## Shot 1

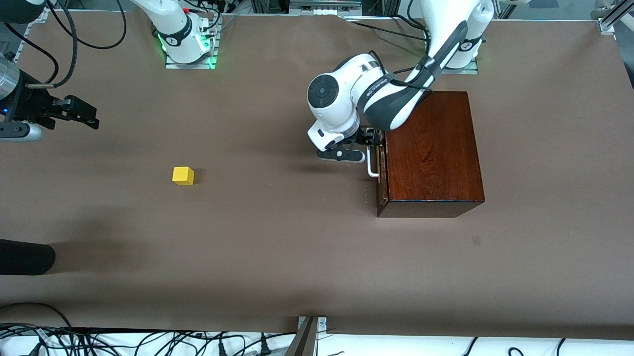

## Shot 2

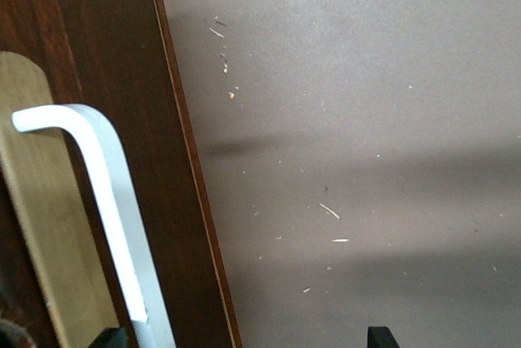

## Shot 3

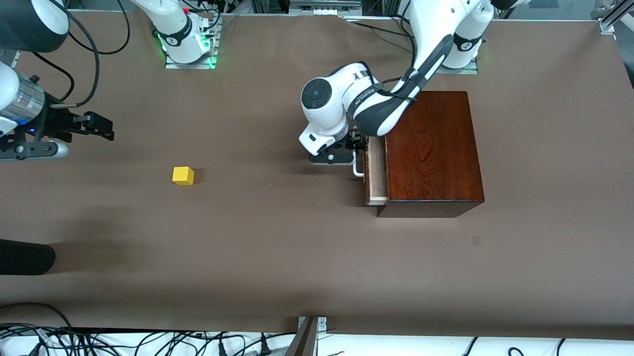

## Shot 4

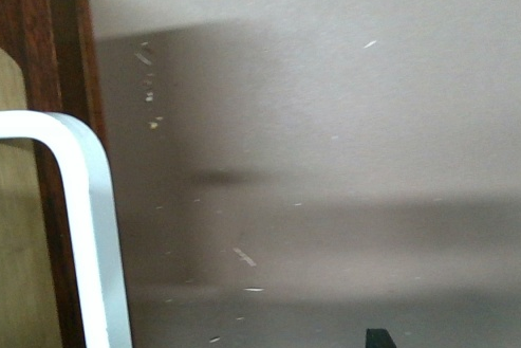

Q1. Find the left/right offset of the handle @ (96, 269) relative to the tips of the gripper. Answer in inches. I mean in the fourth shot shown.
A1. 1.5 inches left

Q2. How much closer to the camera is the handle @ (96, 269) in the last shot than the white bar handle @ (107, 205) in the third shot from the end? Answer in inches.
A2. 1.5 inches

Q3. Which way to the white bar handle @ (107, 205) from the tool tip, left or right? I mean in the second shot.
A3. left

